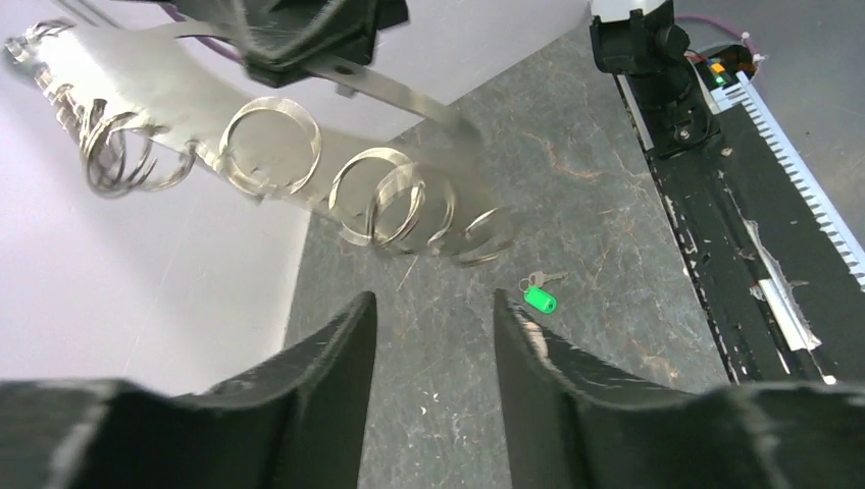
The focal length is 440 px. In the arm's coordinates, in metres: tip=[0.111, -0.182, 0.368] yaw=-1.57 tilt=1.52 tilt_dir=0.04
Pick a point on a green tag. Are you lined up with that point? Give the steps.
Green tag: at (539, 297)
Where the gripper would land, going straight down: (433, 300)
Error right in the picture: about -0.120 m (as if seen from straight overhead; perspective puts the point's pixel right of the landing spot)
Error up in the picture: about 0.196 m
Picture right, in the arm's axes = (cos(yaw), sin(yaw)) = (cos(-1.57), sin(-1.57)) = (0.001, -1.000)
Picture up, in the arm's axes = (-sin(yaw), cos(yaw)) = (1.000, 0.001)
Move = error right * picture right + error up * picture up = -0.120 * (0.001, -1.000) + 0.196 * (1.000, 0.001) = (0.196, 0.120) m
Target = tip + move = (0.111, -0.182) + (0.196, 0.120) = (0.307, -0.062) m
Length of the move = sqrt(0.196^2 + 0.120^2) = 0.230 m
Lined up (within 0.02 m)? 0.230 >= 0.02, so no
